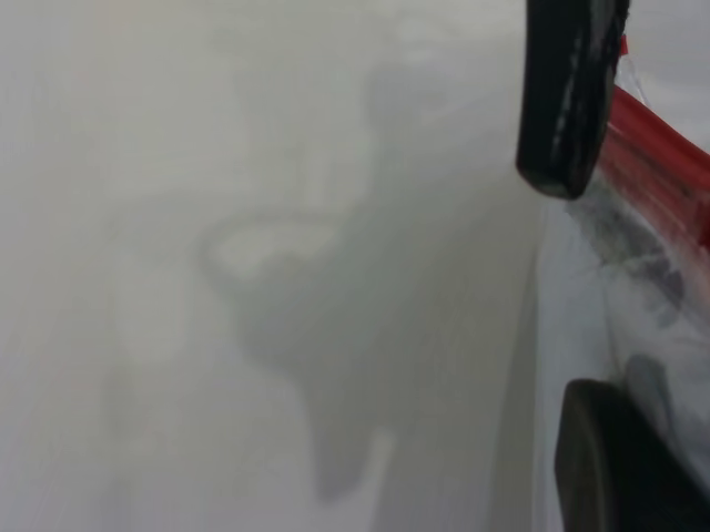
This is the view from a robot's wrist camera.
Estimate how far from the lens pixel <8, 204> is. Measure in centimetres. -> It's about 33.0 centimetres away.
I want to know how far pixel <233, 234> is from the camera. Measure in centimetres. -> About 33.5 centimetres.
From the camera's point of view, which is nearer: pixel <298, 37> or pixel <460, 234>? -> The closer one is pixel <460, 234>.
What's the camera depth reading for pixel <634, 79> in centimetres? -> The depth is 44.2 centimetres.
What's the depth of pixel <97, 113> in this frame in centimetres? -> Roughly 36.7 centimetres.
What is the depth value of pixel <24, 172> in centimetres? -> The depth is 34.1 centimetres.
